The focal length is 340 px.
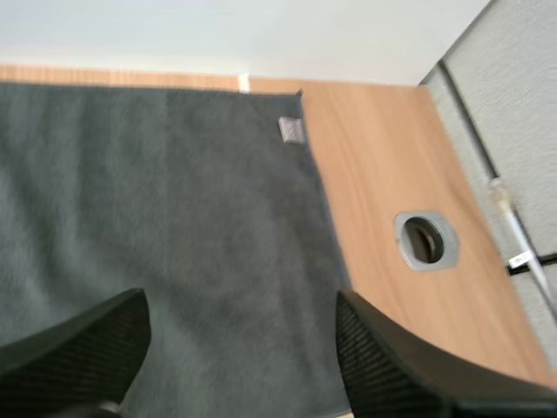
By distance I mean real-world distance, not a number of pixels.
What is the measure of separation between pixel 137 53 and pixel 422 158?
0.361m

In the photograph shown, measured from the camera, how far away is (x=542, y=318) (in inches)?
14.89

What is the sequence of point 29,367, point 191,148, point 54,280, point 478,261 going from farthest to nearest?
point 478,261
point 191,148
point 54,280
point 29,367

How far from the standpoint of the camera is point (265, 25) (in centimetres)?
33.6

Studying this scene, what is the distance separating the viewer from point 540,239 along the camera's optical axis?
37.8cm

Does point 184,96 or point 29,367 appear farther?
point 184,96

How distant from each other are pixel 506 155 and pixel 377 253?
0.197m

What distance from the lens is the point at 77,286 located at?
0.908 feet

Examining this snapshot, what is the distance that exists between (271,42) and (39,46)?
221 millimetres

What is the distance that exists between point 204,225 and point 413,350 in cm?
27.9

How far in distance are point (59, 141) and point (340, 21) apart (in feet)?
1.008

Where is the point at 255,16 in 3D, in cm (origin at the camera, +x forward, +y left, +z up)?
(32.4, 2.6, 18.9)

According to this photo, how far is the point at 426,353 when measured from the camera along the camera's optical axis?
70 millimetres

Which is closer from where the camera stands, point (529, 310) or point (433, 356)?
point (433, 356)

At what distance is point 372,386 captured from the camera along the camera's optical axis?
80 mm

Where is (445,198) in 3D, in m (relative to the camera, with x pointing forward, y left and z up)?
(0.428, -0.207, 0.016)

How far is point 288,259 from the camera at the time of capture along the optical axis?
0.338m

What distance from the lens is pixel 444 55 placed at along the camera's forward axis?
0.454 meters

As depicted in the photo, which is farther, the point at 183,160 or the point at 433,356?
the point at 183,160

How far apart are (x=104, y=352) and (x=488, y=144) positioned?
0.458m

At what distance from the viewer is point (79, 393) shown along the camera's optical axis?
0.253 feet

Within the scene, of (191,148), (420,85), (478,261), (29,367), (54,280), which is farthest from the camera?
(420,85)

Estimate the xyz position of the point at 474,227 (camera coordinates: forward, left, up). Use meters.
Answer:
(0.421, -0.242, -0.020)
